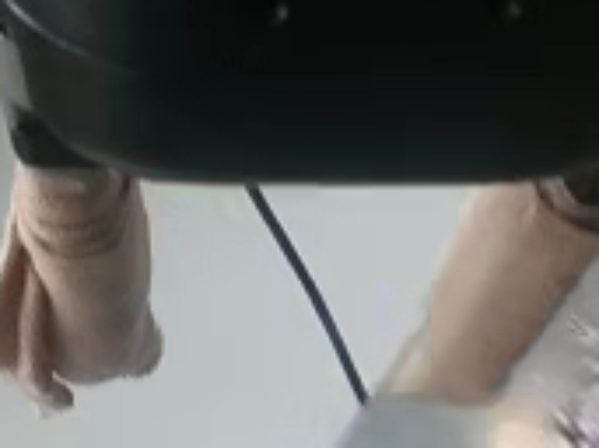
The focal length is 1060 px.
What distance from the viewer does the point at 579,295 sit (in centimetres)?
34.4

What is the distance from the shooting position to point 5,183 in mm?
1438

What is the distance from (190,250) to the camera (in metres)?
1.278

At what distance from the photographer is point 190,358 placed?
47.41 inches

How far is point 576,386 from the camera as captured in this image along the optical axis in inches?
12.94

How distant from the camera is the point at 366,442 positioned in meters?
0.344

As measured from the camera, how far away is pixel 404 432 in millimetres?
341

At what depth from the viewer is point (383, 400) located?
1.143ft

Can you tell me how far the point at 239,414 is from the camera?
114.6 centimetres
